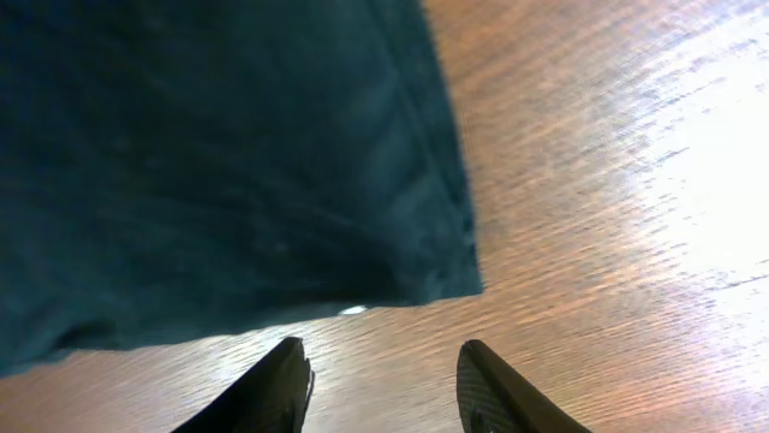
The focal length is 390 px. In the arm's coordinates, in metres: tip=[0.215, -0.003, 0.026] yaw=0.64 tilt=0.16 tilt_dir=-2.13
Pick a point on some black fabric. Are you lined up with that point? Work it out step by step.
Black fabric: pixel (233, 187)
Going straight down, the gripper lands at: (397, 269)
Offset right in the image ≈ -0.053 m
Offset up in the image ≈ 0.026 m
Image right, in the arm's axes = (cos(yaw), sin(yaw)) = (cos(0.64), sin(0.64)) = (0.802, 0.597)
Image up, in the arm's axes = (-sin(yaw), cos(yaw)) = (-0.597, 0.802)
Move = offset right × image right + offset up × image up = -0.053 × (0.802, 0.597) + 0.026 × (-0.597, 0.802) = (-0.058, -0.011) m
Target = tip + move = (0.215, -0.003) + (-0.058, -0.011) = (0.157, -0.014) m
Distance to move = √((-0.058)² + (-0.011)²) = 0.059 m
Lined up (within 0.02 m)? 0.059 ≥ 0.02, so no
